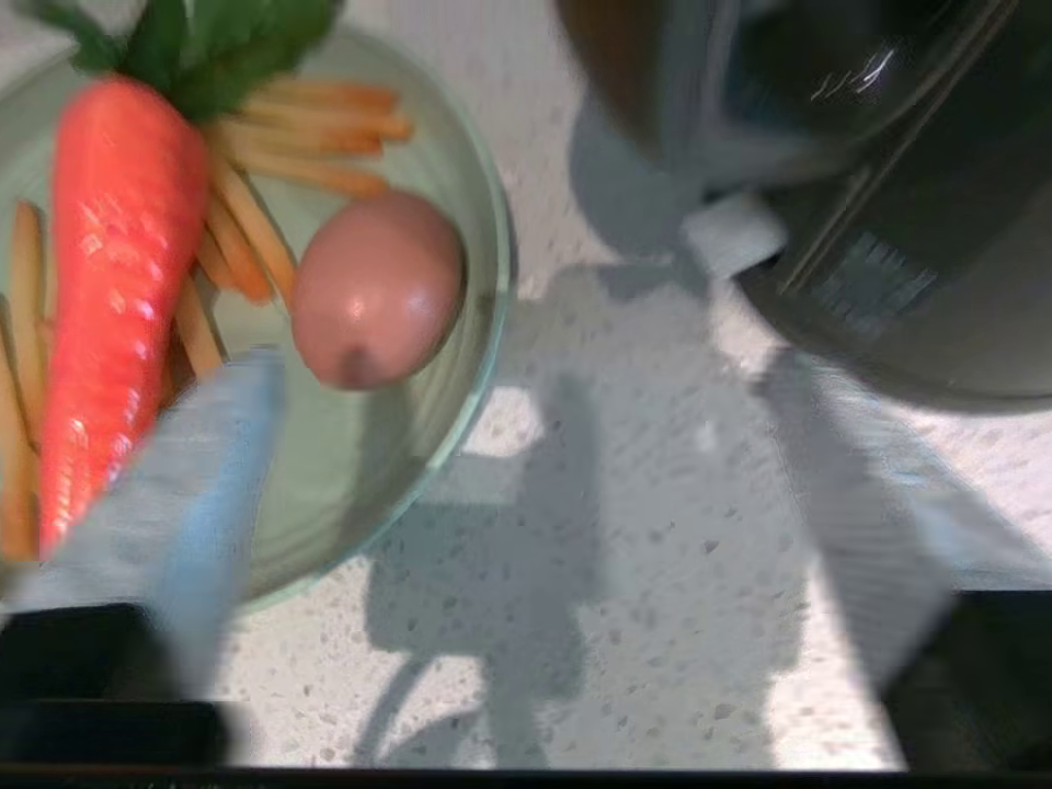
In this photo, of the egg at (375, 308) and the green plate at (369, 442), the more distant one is the green plate.
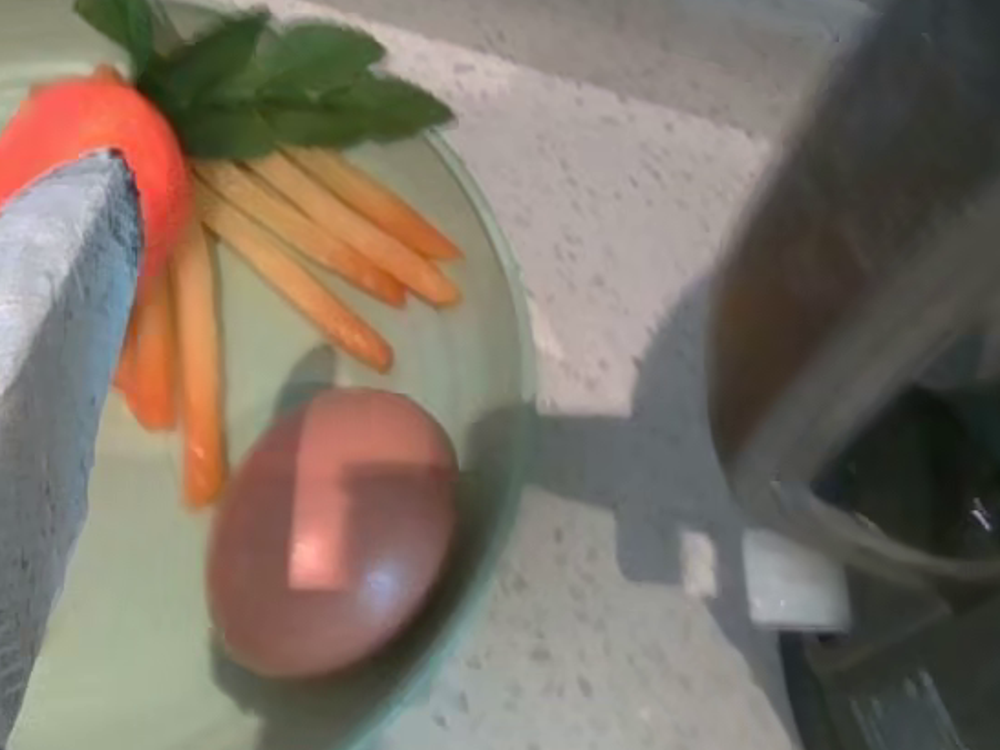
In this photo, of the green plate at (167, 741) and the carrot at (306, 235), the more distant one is the carrot.
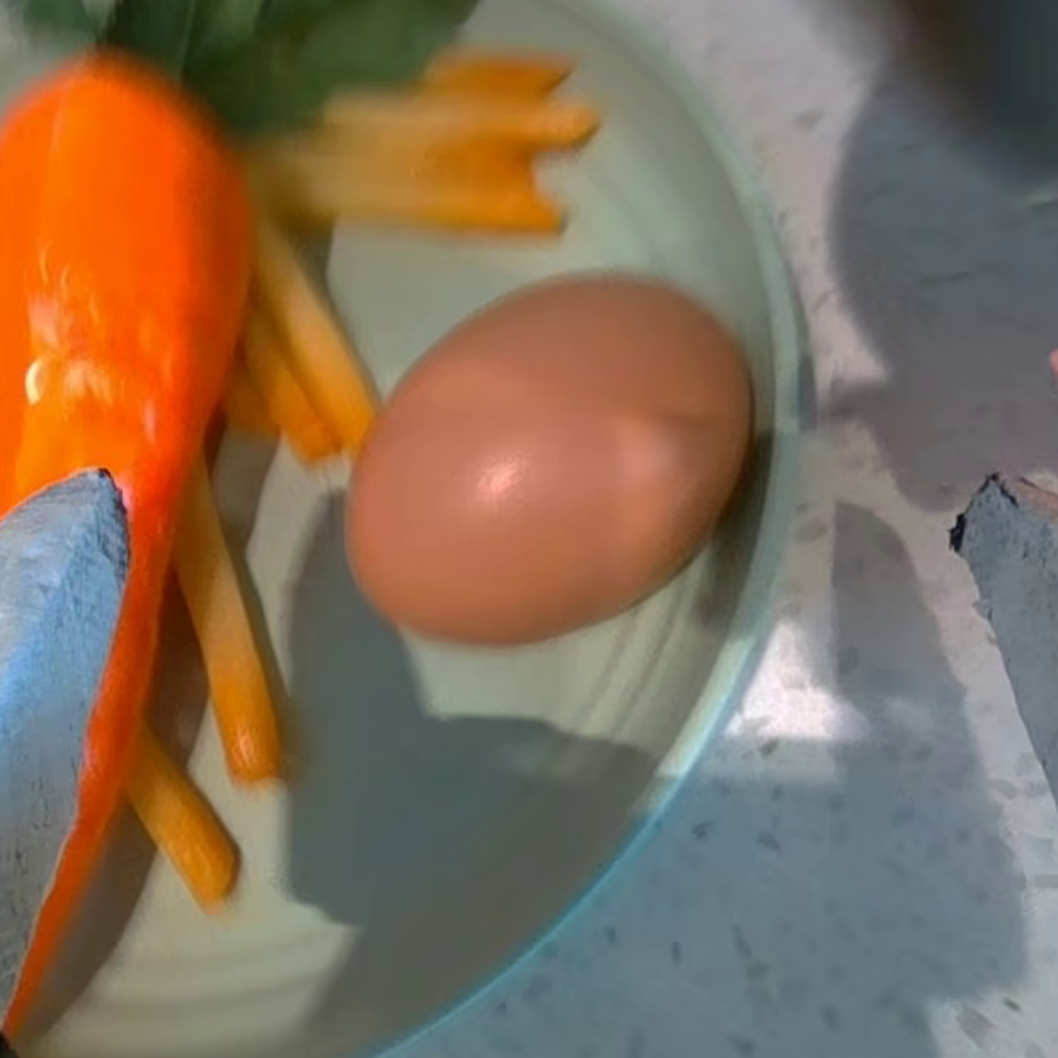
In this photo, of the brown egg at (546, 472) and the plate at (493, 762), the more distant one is the plate.
